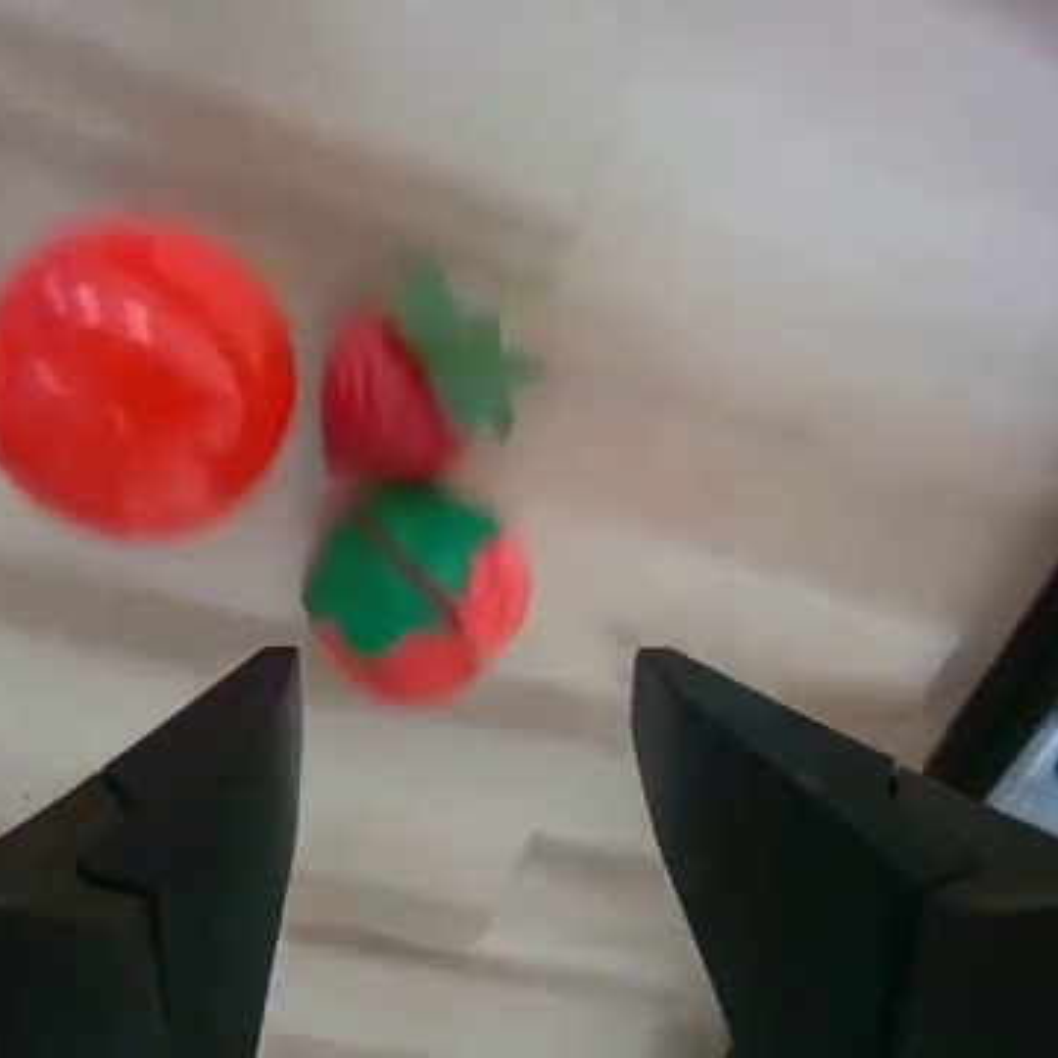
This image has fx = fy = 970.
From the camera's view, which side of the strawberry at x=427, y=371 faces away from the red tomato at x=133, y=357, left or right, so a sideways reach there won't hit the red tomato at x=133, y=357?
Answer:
Right
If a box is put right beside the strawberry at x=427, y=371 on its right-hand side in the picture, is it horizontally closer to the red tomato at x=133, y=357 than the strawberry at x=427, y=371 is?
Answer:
No
